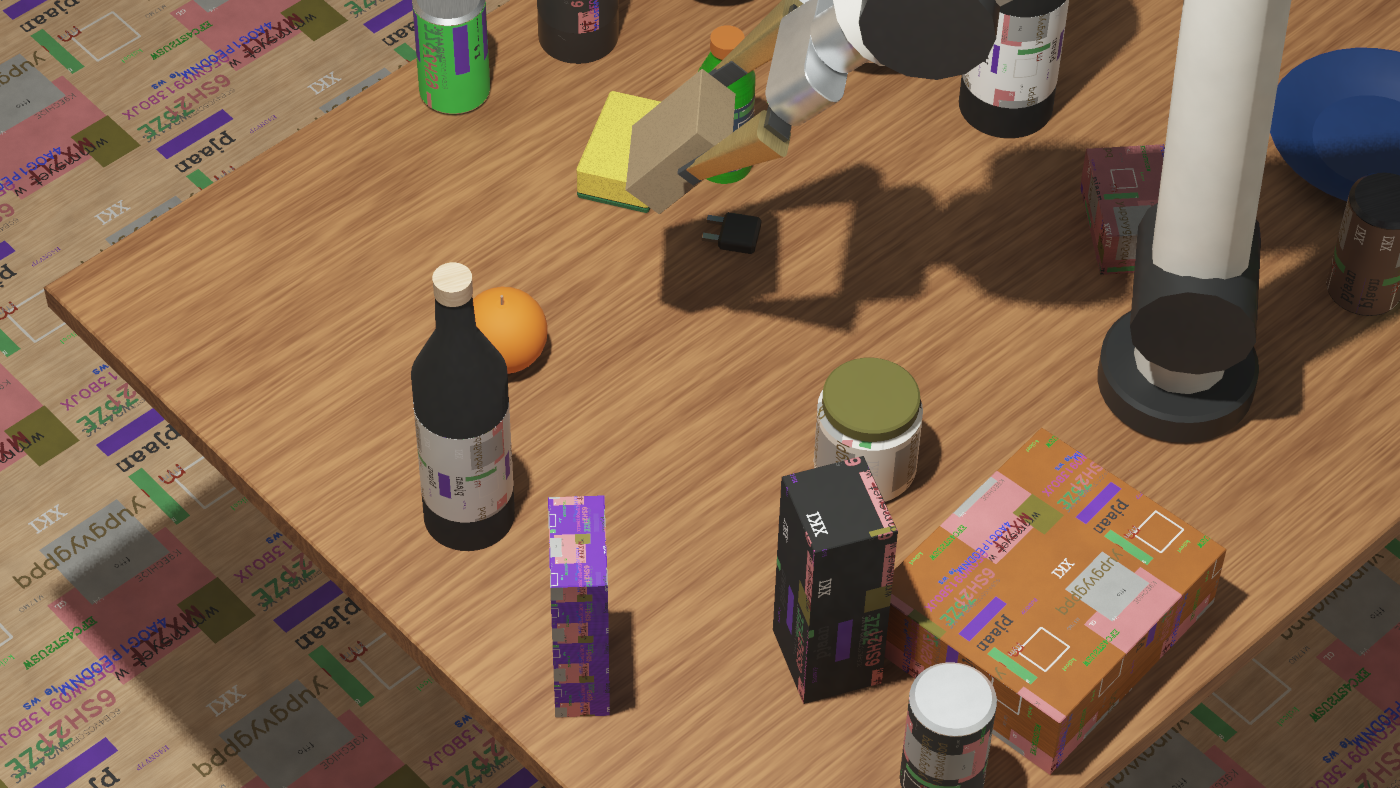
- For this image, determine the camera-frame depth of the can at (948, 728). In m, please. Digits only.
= 2.34
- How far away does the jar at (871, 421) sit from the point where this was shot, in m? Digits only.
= 2.56
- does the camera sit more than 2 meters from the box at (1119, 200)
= Yes
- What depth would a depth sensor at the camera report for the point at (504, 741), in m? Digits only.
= 2.50
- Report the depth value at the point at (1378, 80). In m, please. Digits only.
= 2.93
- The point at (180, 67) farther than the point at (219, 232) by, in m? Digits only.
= 1.24
